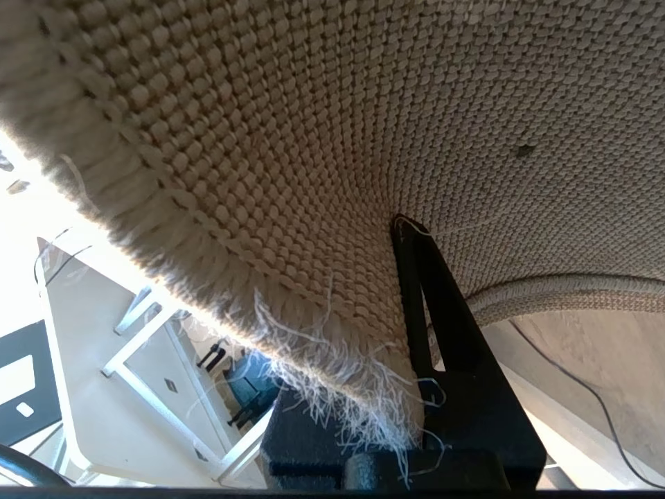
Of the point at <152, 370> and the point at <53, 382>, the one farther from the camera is the point at <152, 370>.
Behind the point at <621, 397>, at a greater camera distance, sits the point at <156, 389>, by 24 cm.
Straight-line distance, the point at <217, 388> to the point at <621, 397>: 109 cm.
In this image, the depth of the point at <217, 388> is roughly 143 cm.
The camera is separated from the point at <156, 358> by 120 cm.
